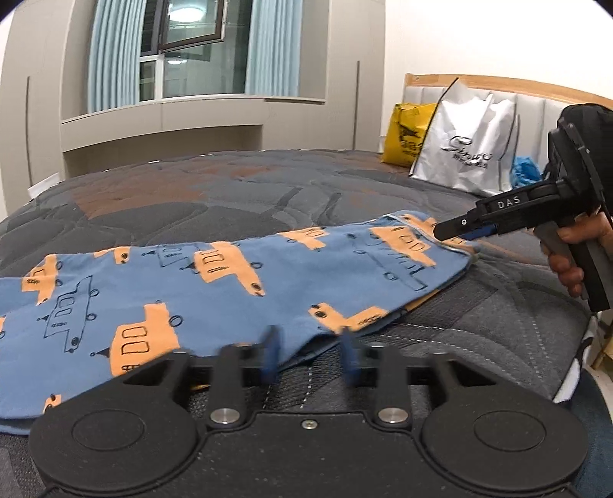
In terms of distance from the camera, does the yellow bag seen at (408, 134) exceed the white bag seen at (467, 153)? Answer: Yes.
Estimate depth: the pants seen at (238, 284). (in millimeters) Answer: Roughly 207 mm.
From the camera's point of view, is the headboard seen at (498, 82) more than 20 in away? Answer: Yes.
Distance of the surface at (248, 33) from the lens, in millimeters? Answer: Roughly 1942 mm.
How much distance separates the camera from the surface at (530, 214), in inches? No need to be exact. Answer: Roughly 8 in.
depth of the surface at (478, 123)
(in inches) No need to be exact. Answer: Roughly 24 in.
